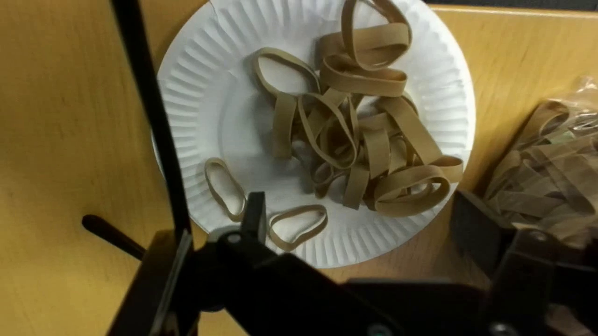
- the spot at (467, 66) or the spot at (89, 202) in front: the spot at (467, 66)
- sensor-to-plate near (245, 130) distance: 10.5 inches
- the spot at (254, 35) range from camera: 9.2 inches
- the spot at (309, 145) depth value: 10.2 inches
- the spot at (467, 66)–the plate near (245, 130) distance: 6.6 inches
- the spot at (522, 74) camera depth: 9.6 inches
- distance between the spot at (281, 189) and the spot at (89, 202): 6.7 inches
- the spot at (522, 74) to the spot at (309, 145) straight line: 6.3 inches
